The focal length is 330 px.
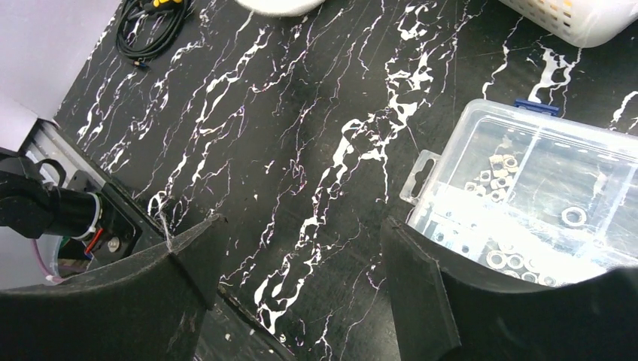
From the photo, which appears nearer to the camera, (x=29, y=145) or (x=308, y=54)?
(x=308, y=54)

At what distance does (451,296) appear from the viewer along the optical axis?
0.072 m

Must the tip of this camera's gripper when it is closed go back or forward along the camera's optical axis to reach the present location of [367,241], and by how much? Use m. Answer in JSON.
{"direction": "forward", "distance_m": 0.134}

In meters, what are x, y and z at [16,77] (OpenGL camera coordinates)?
(-0.522, 0.183, -0.557)

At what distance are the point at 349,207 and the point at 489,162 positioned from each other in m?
0.120

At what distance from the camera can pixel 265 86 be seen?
0.384 meters

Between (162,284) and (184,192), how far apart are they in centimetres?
33.6

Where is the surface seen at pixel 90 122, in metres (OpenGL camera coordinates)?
(-0.382, 0.103, -0.539)

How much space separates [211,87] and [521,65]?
0.347 m

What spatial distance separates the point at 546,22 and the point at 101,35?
702mm

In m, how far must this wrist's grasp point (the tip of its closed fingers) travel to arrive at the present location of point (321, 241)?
0.157

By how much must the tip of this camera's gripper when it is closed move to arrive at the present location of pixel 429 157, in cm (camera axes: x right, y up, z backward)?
(9.0, 3.7, -9.4)

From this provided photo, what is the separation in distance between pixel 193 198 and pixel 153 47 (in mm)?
281

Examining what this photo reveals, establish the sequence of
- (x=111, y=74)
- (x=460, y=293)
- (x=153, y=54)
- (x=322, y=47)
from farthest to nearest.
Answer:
(x=111, y=74) → (x=153, y=54) → (x=322, y=47) → (x=460, y=293)

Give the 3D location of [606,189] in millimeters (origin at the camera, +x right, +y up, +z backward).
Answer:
(180, -3, -202)

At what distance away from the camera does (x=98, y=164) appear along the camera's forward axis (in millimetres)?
496

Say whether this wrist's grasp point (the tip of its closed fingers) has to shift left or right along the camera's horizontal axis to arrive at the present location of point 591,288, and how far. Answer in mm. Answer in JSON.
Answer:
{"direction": "right", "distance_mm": 41}

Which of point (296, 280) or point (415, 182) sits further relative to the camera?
point (296, 280)

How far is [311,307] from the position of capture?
0.289m

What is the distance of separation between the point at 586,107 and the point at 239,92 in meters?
0.342

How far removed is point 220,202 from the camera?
368mm

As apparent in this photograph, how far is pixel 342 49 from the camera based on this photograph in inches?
13.76

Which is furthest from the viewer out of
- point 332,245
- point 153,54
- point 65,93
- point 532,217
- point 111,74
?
point 65,93

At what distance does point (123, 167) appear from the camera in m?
0.466

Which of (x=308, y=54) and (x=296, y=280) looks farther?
(x=308, y=54)

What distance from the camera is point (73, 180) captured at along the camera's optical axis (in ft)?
1.655

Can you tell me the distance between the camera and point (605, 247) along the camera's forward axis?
204mm
